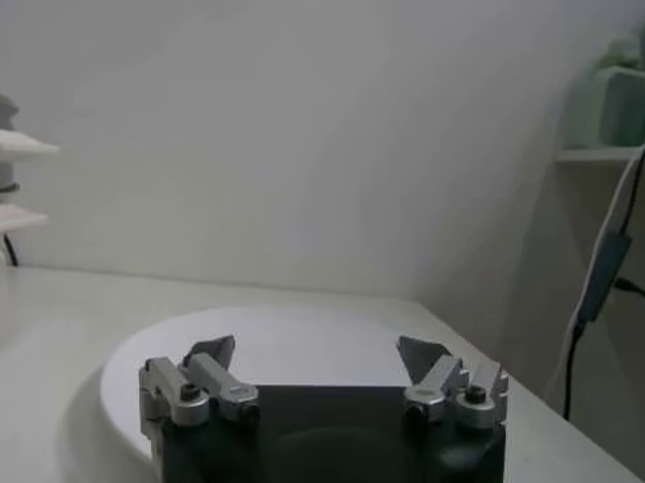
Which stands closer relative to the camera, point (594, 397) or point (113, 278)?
point (113, 278)

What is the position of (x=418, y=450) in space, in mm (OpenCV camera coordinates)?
(29, 64, 131)

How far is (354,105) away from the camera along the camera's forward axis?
675 mm

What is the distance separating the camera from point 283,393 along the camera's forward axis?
0.522ft

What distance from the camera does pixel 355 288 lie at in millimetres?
738

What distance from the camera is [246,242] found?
2.257 feet

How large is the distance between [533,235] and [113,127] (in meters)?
0.717

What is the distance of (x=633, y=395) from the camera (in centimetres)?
86.6

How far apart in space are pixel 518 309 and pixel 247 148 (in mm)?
559

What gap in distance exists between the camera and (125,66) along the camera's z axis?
60.8cm

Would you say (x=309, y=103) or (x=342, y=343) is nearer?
(x=342, y=343)

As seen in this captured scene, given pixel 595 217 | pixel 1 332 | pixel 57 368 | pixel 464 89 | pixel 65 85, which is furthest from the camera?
pixel 595 217

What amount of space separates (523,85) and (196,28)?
1.721 feet

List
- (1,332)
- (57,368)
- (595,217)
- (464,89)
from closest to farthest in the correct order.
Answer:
(57,368), (1,332), (464,89), (595,217)

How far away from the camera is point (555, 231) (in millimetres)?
784

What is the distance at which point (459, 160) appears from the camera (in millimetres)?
724

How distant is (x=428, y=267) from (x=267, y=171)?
1.054ft

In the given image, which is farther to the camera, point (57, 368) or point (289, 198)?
point (289, 198)

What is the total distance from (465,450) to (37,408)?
12.50 inches

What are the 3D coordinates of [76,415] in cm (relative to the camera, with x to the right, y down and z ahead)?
(-18.4, 13.0, 30.9)

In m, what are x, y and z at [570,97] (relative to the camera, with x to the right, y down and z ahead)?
(0.413, -0.240, 0.738)

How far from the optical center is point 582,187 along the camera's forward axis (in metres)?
0.777

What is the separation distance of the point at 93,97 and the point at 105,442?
1.675 ft
